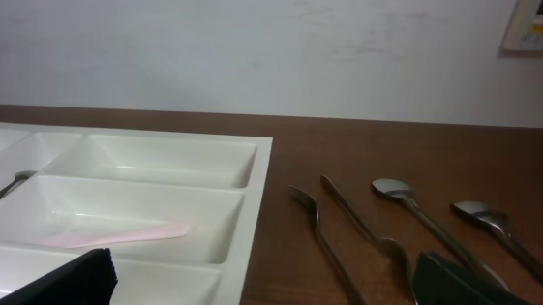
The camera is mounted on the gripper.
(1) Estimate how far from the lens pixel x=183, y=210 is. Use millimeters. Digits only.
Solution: 345
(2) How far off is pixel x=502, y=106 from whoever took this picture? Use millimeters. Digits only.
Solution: 568
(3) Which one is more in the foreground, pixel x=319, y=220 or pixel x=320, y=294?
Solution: pixel x=320, y=294
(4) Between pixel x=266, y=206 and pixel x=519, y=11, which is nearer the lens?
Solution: pixel x=266, y=206
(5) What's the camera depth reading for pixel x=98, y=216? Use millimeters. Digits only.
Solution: 360
